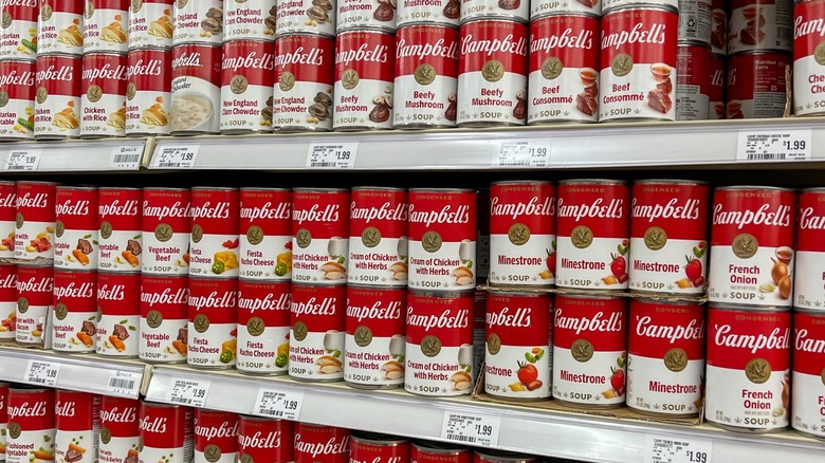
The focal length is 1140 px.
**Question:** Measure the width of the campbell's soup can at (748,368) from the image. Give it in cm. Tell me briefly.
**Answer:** Around 6.8 cm across.

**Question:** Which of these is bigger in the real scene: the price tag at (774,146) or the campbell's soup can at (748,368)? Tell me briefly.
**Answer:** I'd go with the campbell's soup can.

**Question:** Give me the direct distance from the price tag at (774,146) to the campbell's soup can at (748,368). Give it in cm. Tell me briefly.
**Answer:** Somewhere around 18.0 cm.

